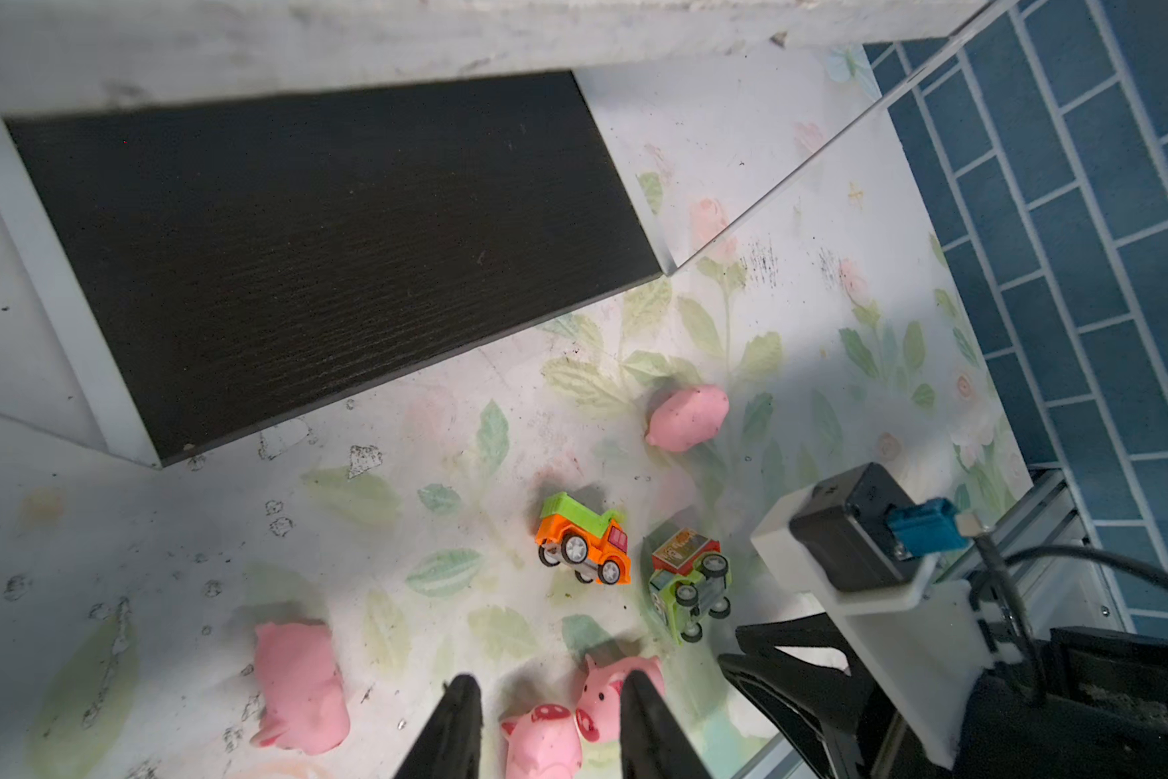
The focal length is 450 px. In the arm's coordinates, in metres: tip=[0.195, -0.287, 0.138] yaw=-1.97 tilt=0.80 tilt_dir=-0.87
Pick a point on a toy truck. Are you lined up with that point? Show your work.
Toy truck: pixel (580, 537)
Spot straight below the gripper: (434, 601)
Offset right in the image ≈ 0.059 m
Offset up in the image ≈ 0.027 m
Image right, in the arm's axes = (cos(yaw), sin(yaw)) = (cos(-1.97), sin(-1.97)) = (-0.389, -0.921)
Image up, in the arm's axes = (-sin(yaw), cos(yaw)) = (0.921, -0.389)
Move = offset right × image right + offset up × image up = 0.059 × (-0.389, -0.921) + 0.027 × (0.921, -0.389) = (0.002, -0.065) m
New position = tip + move = (0.195, -0.287) + (0.002, -0.065) = (0.197, -0.352) m
Distance to move = √(0.002² + (-0.065)²) = 0.065 m
Lined up (within 0.02 m)? 0.065 ≥ 0.02, so no
